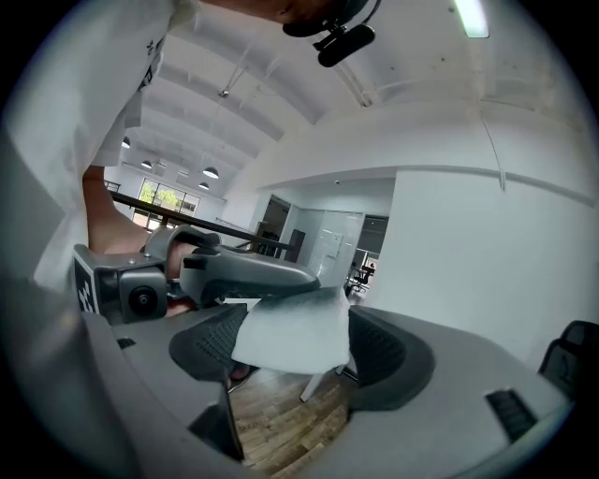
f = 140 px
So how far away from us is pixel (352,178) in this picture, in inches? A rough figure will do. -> approx. 73 in
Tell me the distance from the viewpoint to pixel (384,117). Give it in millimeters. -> approx. 1385 mm
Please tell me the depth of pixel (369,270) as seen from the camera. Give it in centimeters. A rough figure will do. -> approx. 504 cm
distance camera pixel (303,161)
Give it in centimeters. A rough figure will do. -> approx. 253 cm
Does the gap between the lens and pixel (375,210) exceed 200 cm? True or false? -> true
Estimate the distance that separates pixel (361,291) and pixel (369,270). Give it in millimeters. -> approx. 958 mm
